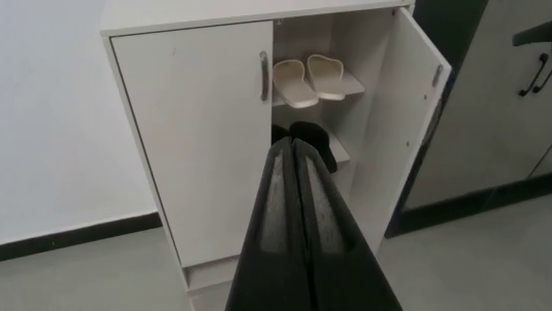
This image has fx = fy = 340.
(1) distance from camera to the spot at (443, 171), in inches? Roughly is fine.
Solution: It's about 33 inches away.
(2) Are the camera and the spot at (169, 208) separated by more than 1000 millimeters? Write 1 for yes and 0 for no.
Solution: 0
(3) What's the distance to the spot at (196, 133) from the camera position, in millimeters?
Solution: The spot at (196, 133) sits about 532 millimeters away.
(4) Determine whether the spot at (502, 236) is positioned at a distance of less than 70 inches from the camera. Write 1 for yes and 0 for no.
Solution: 1
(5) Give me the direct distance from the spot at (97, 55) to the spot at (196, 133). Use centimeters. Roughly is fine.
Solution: My estimate is 29 centimeters.
